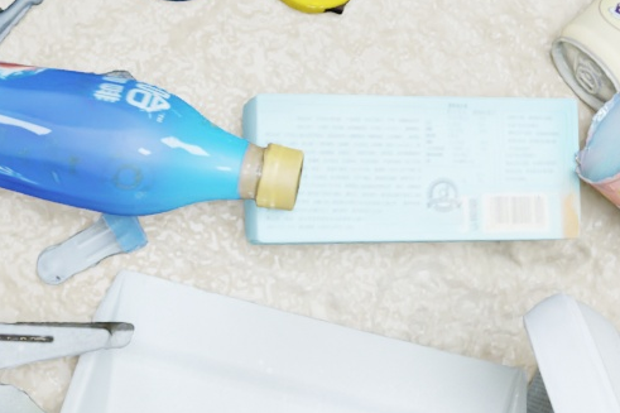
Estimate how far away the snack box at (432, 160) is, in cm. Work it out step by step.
Endpoints: (242, 135), (579, 135)
Actual size ≈ 17.6 cm
Apparent size = 579 - 242 = 337 px
Focal length ≈ 1160 px
Depth = focal length * actual size / apparent size = 1160 * 17.6 / 337 = 60.6 cm
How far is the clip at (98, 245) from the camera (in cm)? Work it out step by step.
Endpoints: (36, 269), (140, 223)
Actual size ≈ 5.7 cm
Apparent size = sqrt((140 - 36)^2 + (269 - 223)^2) = 114 px
Depth = focal length * actual size / apparent size = 1160 * 5.7 / 114 = 58.0 cm
